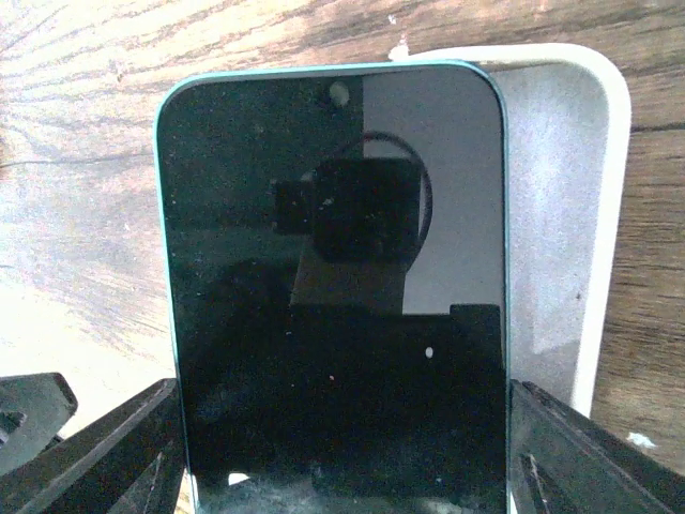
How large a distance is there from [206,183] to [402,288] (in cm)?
4.5

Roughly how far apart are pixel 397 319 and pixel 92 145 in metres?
0.174

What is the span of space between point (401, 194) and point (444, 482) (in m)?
0.060

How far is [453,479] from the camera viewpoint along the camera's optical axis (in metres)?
0.086

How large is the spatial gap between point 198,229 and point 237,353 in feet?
0.088

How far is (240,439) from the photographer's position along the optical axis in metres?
0.089

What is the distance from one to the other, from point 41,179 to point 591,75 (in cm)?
25.7

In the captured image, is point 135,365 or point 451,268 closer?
point 451,268

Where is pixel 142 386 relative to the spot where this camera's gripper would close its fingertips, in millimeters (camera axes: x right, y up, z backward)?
(-100, -30, -111)

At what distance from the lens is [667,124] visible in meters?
0.076

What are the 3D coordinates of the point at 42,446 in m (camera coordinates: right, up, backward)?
(-0.098, -0.062, -0.136)

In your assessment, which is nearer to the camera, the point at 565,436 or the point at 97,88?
the point at 565,436

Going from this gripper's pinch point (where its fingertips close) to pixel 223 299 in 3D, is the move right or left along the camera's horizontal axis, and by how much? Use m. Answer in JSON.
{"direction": "left", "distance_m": 0.026}

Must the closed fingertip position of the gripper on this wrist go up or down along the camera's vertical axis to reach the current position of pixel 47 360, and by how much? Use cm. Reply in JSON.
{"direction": "down", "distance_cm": 3.4}

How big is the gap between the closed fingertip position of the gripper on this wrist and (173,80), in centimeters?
12.7

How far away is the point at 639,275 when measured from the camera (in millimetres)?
83

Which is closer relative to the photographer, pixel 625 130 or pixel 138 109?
pixel 625 130

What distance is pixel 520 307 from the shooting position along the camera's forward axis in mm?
97

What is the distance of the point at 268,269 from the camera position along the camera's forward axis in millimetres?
85

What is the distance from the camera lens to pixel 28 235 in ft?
0.819

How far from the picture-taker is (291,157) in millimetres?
82

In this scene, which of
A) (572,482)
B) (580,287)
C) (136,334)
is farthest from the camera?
(136,334)

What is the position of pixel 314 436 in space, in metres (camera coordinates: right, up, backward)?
(-0.006, -0.038, -0.087)

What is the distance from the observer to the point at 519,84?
0.087 meters

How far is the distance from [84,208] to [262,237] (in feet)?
0.542

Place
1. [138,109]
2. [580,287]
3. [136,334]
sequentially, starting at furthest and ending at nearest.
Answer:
[136,334]
[138,109]
[580,287]

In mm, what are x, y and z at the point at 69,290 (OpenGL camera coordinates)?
(-153, -19, -233)
